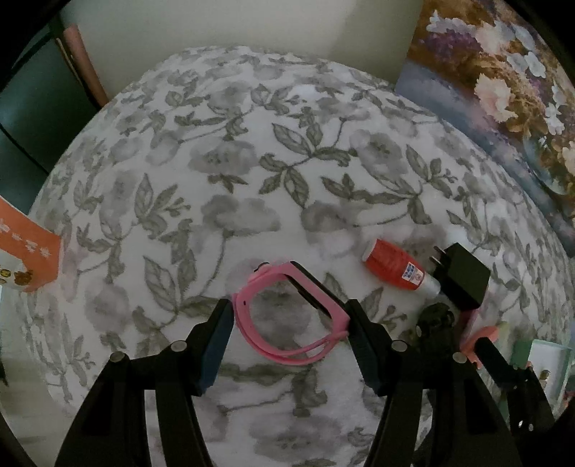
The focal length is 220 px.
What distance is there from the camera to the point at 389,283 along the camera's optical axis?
16.7cm

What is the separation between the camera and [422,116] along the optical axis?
237 mm

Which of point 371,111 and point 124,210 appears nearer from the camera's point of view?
point 124,210

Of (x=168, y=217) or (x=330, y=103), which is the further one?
(x=330, y=103)

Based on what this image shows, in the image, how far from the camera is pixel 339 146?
210 mm

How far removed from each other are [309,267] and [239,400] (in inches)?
4.68

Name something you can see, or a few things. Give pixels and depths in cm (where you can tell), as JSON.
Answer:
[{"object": "floral cloth", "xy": [251, 161], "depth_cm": 20.2}, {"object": "pink wristband", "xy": [251, 333], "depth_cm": 11.1}, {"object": "orange box", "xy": [29, 252]}]

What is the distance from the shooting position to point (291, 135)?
21.4 centimetres

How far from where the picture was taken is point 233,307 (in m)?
0.117

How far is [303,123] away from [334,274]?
16.9cm

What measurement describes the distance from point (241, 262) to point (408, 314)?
14.4cm

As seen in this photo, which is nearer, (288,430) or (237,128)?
(288,430)

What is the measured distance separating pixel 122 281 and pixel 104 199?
0.365 feet

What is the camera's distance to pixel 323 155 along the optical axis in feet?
0.674

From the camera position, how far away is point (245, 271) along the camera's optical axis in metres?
0.168

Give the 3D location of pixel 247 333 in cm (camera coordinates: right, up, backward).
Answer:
(-2.1, -4.6, -11.1)

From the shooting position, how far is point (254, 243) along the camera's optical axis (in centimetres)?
17.5

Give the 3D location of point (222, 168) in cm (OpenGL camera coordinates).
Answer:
(-6.2, 7.6, -19.9)
